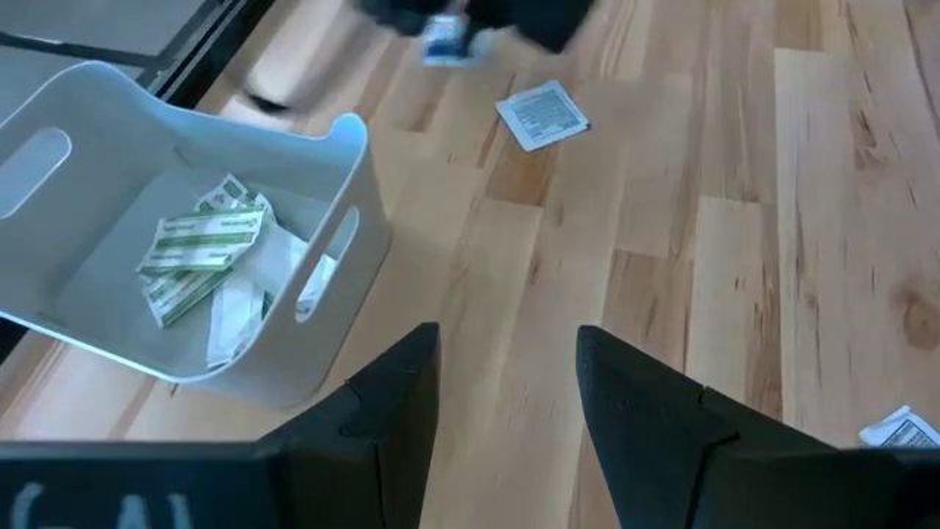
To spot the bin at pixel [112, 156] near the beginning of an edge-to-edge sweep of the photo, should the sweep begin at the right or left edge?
left
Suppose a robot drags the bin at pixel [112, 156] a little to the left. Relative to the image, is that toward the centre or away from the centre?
away from the centre
